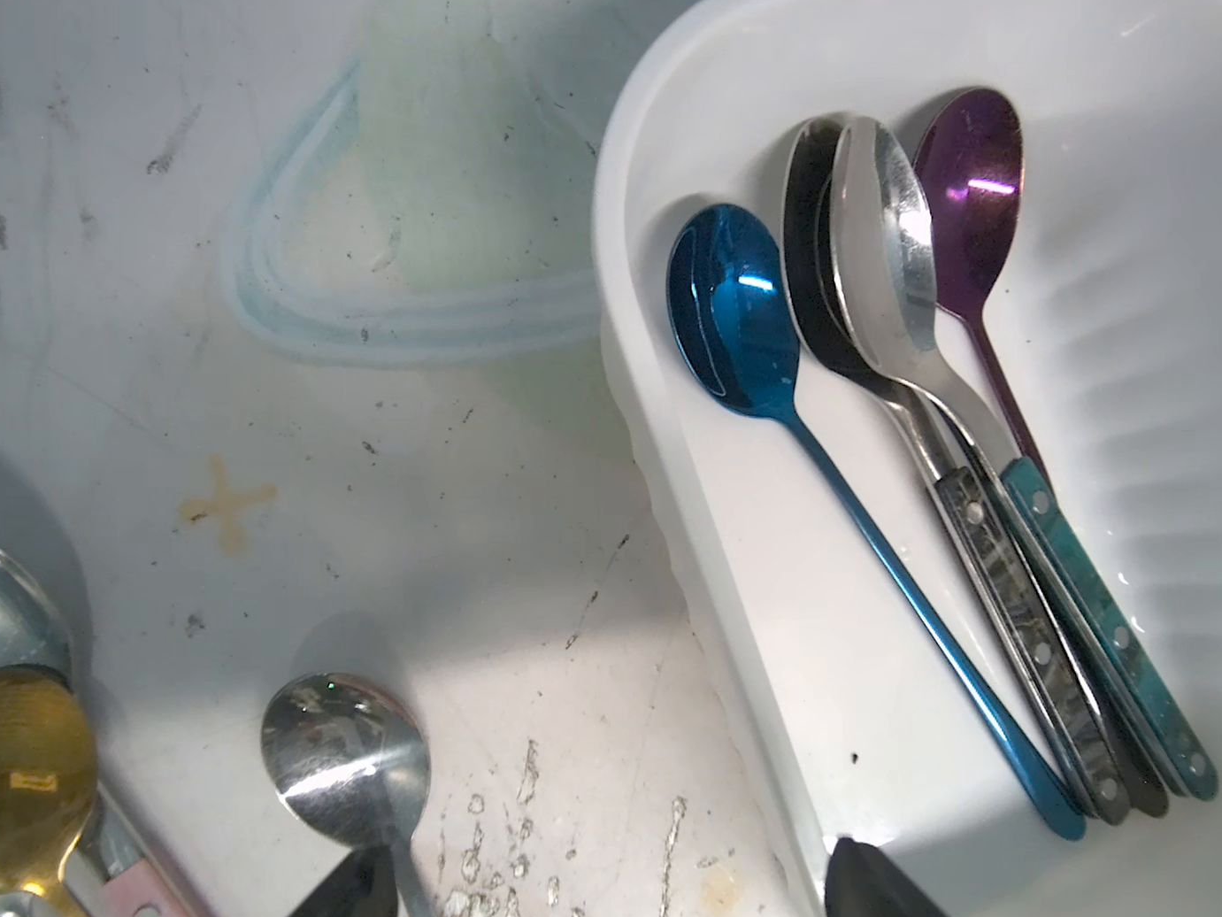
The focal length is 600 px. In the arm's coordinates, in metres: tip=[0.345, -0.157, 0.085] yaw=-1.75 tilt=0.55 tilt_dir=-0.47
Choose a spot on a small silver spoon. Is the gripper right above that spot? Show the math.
Small silver spoon: pixel (340, 759)
Where the gripper would land: (569, 709)
Offset right in the picture ≈ -0.055 m
Offset up in the picture ≈ -0.003 m
Picture right, in the arm's axes = (cos(yaw), sin(yaw)) = (cos(-1.75), sin(-1.75)) = (-0.178, -0.984)
Picture up, in the arm's axes = (-sin(yaw), cos(yaw)) = (0.984, -0.178)
Move = offset right * picture right + offset up * picture up = -0.055 * (-0.178, -0.984) + (-0.003) * (0.984, -0.178) = (0.007, 0.055) m
Target = tip + move = (0.345, -0.157) + (0.007, 0.055) = (0.352, -0.102) m
Length of the move = sqrt(0.007^2 + 0.055^2) = 0.055 m
Lined up (within 0.02 m)? 0.055 >= 0.02, so no
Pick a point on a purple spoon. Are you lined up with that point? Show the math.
Purple spoon: pixel (972, 194)
Where the gripper would land: (569, 709)
Offset right in the picture ≈ 0.109 m
Offset up in the picture ≈ 0.134 m
Picture right, in the arm's axes = (cos(yaw), sin(yaw)) = (cos(-1.75), sin(-1.75)) = (-0.178, -0.984)
Picture up, in the arm's axes = (-sin(yaw), cos(yaw)) = (0.984, -0.178)
Move = offset right * picture right + offset up * picture up = 0.109 * (-0.178, -0.984) + 0.134 * (0.984, -0.178) = (0.112, -0.131) m
Target = tip + move = (0.345, -0.157) + (0.112, -0.131) = (0.457, -0.288) m
Length of the move = sqrt(0.112^2 + (-0.131)^2) = 0.172 m
Lined up (within 0.02 m)? 0.172 >= 0.02, so no
